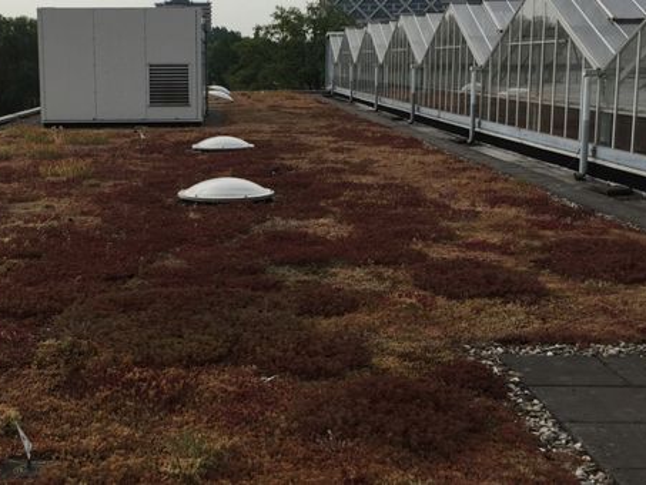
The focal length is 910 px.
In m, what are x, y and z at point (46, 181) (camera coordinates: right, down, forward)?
(-6.57, -1.44, 21.07)

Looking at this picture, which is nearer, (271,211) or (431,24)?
(271,211)

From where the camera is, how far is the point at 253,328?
9.08 metres

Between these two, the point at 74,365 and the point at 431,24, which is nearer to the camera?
the point at 74,365

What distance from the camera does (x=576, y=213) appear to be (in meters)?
16.9

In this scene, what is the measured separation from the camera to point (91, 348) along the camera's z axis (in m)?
8.32

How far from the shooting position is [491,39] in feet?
103

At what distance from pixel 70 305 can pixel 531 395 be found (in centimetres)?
513

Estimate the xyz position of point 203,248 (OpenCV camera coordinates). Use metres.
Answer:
(-1.77, 0.10, 13.32)

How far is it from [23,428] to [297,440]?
1993mm

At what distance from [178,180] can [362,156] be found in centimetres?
755

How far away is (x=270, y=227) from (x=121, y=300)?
557cm

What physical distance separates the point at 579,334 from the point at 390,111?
4020 centimetres

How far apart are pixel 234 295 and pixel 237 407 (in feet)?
11.3

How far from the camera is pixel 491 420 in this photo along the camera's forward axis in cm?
686

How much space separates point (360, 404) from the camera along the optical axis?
6.96 m

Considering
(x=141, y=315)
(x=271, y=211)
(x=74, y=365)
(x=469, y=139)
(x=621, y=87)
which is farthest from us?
(x=469, y=139)

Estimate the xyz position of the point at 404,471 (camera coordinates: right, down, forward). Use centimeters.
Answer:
(52, 148, 592)

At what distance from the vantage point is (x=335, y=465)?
19.6 feet

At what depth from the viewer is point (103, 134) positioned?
34.2m

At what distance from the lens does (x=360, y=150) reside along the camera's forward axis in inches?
1128

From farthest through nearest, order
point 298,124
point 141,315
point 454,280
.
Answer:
1. point 298,124
2. point 454,280
3. point 141,315

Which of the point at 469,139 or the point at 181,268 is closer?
the point at 181,268
